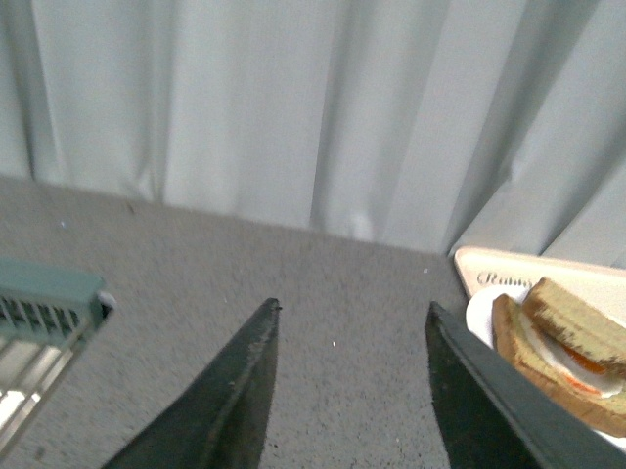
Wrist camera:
- depth to the plate at (x=481, y=315): 0.455 m
- depth to the point at (x=553, y=285): 0.398 m
- depth to the point at (x=224, y=378): 0.071 m
- depth to the point at (x=95, y=372): 0.330 m
- depth to the point at (x=109, y=100): 0.467 m
- depth to the point at (x=255, y=375): 0.075 m
